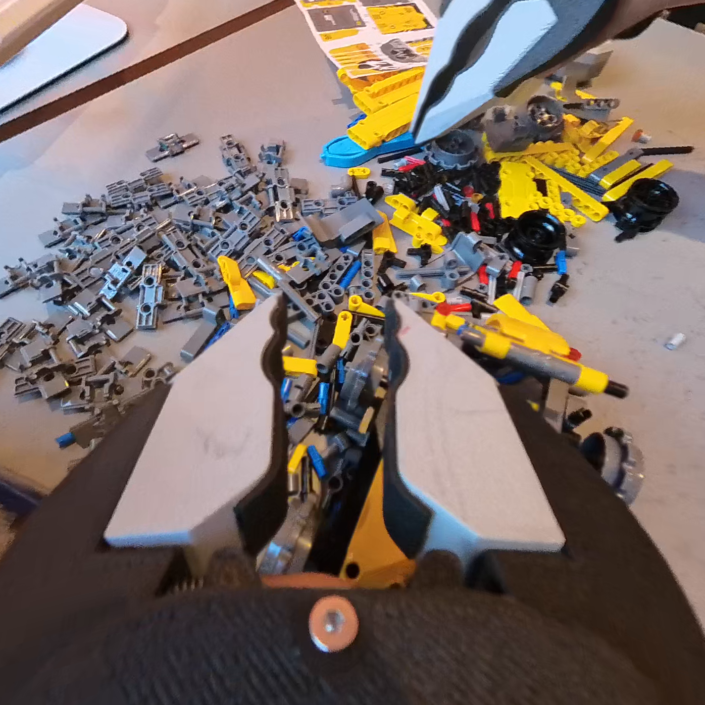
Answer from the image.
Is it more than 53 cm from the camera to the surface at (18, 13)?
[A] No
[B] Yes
[A] No
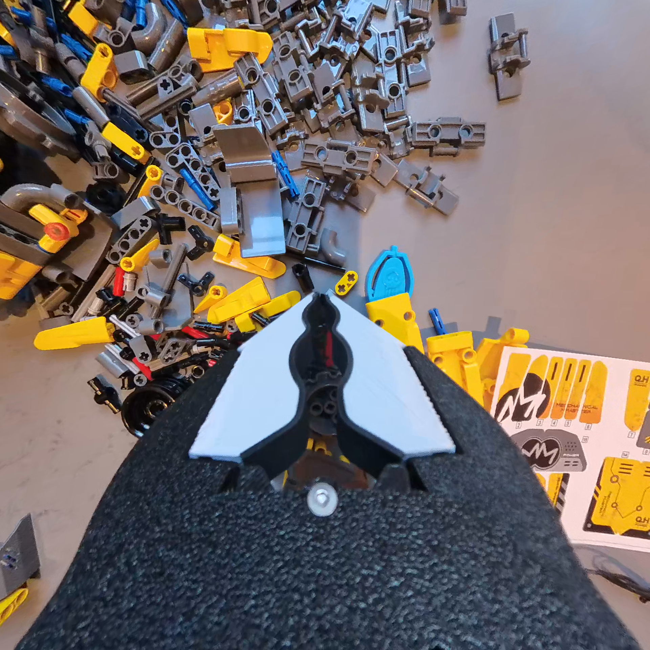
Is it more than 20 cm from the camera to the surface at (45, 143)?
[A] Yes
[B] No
[B] No
